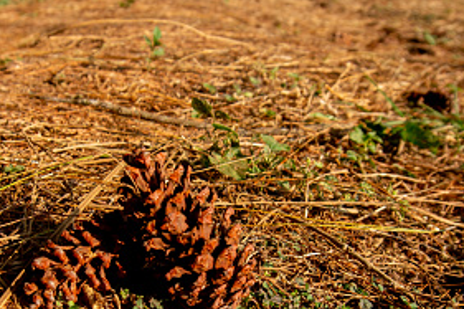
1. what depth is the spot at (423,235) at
0.406 m
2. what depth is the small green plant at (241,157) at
0.433 m
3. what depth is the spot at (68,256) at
0.330 m
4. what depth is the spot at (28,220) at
0.384 m
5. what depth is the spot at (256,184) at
0.423 m
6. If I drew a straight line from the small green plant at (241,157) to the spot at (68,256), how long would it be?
0.174 m
